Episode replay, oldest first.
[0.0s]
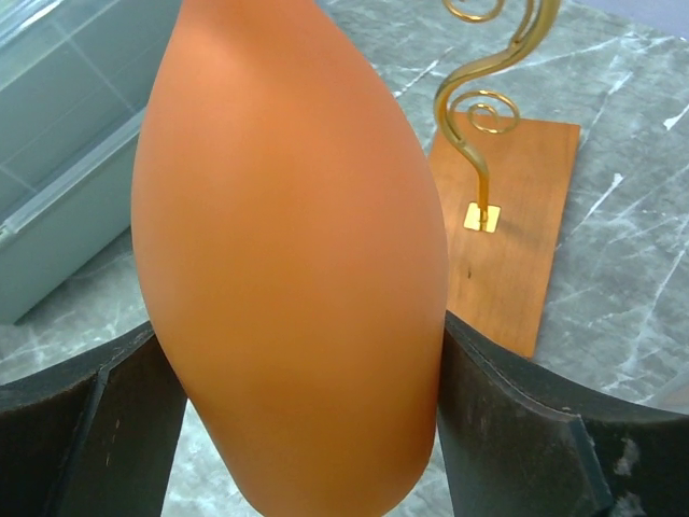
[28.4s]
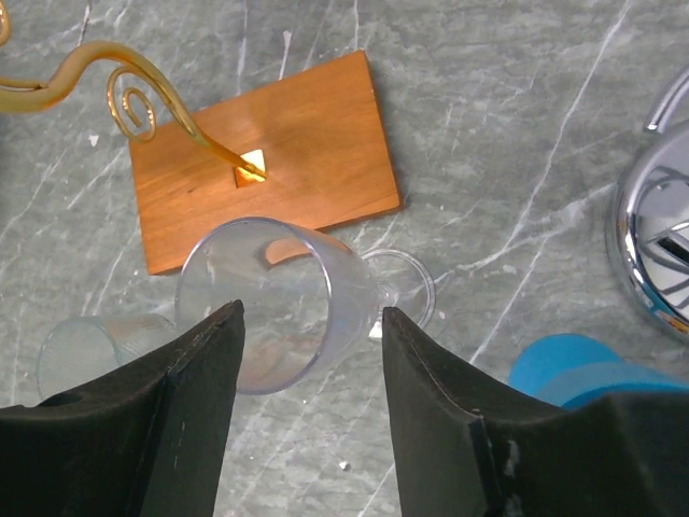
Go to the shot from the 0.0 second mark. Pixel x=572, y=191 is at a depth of 40.5 cm.
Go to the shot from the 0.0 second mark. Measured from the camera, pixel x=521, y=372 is 9.1 cm away.
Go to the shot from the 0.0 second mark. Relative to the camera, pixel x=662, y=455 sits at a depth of 4.7 cm.
